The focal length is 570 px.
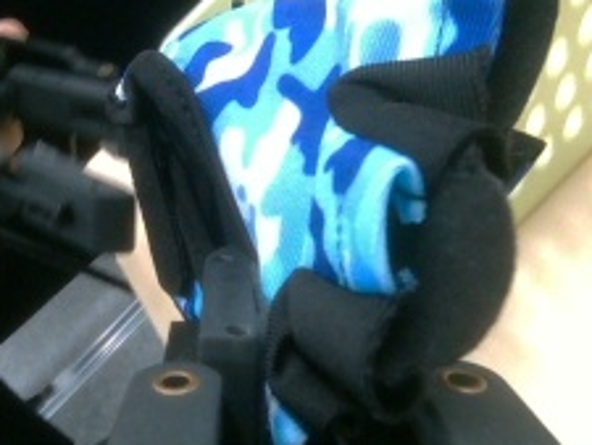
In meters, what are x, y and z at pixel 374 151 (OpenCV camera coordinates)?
(0.008, -0.008, 0.063)

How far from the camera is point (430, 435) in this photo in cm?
6.6

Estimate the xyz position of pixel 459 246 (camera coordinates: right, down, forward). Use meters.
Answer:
(0.016, 0.002, 0.058)

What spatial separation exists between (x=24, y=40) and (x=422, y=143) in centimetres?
21.8

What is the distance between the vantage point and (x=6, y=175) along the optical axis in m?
0.167

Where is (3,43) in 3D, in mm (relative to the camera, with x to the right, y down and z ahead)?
(-118, -72, 221)

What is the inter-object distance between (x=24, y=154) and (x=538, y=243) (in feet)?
0.595

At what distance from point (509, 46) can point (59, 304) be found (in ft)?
5.830

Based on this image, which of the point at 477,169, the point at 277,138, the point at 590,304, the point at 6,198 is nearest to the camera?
the point at 477,169

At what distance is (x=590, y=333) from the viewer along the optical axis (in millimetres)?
192

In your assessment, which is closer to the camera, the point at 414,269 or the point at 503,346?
the point at 414,269

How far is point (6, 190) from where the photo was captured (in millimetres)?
167

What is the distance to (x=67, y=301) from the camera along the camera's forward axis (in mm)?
1650

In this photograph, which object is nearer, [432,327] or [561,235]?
[432,327]

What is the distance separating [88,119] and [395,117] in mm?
184

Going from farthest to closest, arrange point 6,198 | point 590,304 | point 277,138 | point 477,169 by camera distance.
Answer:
point 590,304 → point 6,198 → point 277,138 → point 477,169

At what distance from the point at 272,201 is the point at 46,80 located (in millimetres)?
174

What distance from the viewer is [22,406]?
1.613 feet

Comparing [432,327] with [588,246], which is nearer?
[432,327]

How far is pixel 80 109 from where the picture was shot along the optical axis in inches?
8.57

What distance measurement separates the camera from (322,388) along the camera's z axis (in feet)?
0.220

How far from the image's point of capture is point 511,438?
6.4 cm

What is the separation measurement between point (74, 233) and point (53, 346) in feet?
5.068
